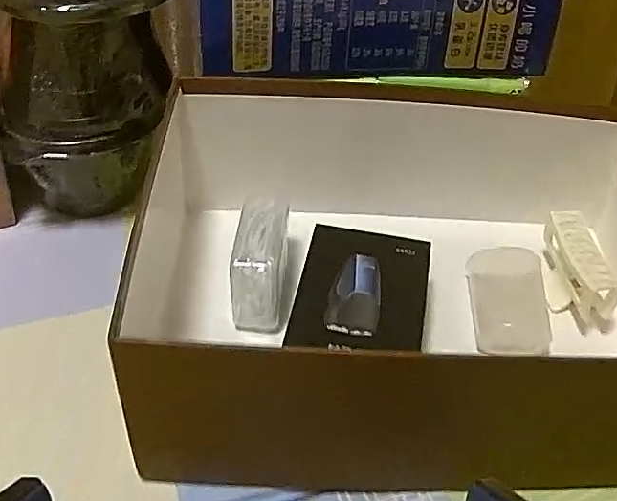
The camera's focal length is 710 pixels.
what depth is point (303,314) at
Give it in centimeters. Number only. 41.4
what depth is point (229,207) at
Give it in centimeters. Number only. 54.9
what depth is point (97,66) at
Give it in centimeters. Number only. 45.7
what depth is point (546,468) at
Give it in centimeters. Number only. 36.6
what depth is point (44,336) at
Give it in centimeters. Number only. 44.5
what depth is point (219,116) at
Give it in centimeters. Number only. 49.7
